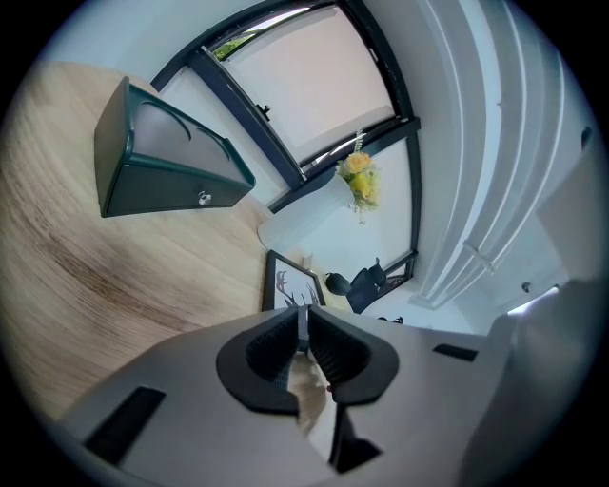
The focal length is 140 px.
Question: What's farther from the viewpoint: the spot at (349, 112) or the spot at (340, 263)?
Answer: The spot at (340, 263).

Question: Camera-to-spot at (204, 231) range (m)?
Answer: Roughly 0.184 metres.

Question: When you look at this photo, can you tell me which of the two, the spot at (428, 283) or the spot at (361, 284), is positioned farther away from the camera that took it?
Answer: The spot at (428, 283).

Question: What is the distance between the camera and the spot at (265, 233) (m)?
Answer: Roughly 0.326 metres.

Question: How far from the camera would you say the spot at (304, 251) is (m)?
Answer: Roughly 0.603 metres.

